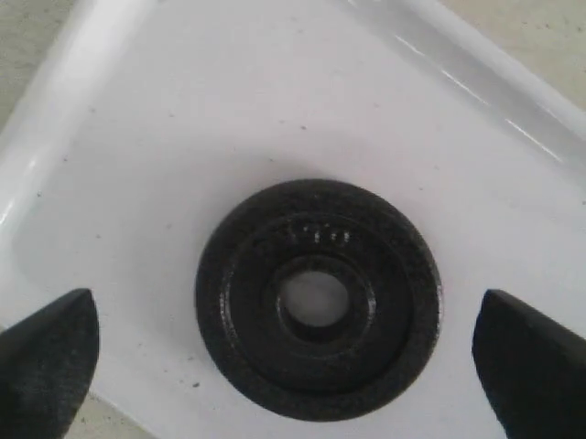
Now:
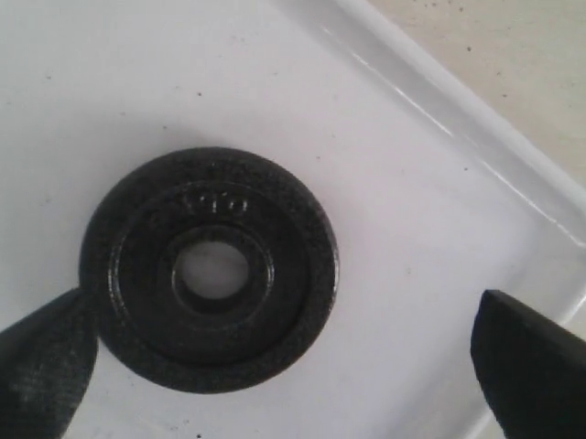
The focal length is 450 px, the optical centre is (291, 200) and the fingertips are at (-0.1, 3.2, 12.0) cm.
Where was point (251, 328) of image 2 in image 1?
[351, 360]
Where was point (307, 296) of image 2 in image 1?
[409, 332]
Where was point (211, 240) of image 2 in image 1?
[314, 270]
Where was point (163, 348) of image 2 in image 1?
[267, 372]
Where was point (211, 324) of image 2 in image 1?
[313, 352]
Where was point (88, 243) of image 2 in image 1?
[203, 268]
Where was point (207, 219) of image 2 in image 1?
[310, 249]
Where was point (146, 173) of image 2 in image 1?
[254, 203]
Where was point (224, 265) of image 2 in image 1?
[325, 294]
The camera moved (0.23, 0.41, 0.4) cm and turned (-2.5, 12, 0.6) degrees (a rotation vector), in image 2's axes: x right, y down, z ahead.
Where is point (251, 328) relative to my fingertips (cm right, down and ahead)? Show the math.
Match in image 1: (351, 360)
Lens distortion: small
Corrected for the turn = (351, 360) rotated by (2.5, -12, -0.6) degrees = (258, 337)
Disparity in y = 337 - 328 = 9 px, too small to triangulate
Depth by eye: about 16.8 cm
Right of the camera = (x - centre x) * depth / focal length = (251 - 291) * 16.8 / 450 = -1.5 cm
Down from the camera = (y - centre y) * depth / focal length = (328 - 200) * 16.8 / 450 = 4.8 cm
Offset = (right, down, depth) - fingertips = (-1.5, 4.8, 16.8) - (-0.1, 3.2, 12.0) = (-1.4, 1.6, 4.8) cm
Between the fingers? no
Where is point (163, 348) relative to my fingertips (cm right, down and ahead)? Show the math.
Match in image 1: (267, 372)
Lens distortion: small, but the point shifts too little to triangulate reliably
Depth by eye: about 16.6 cm
Right of the camera = (x - centre x) * depth / focal length = (163 - 291) * 16.6 / 450 = -4.7 cm
Down from the camera = (y - centre y) * depth / focal length = (348 - 200) * 16.6 / 450 = 5.5 cm
Offset = (right, down, depth) - fingertips = (-4.7, 5.5, 16.6) - (-0.1, 3.2, 12.0) = (-4.6, 2.3, 4.6) cm
Between the fingers? no
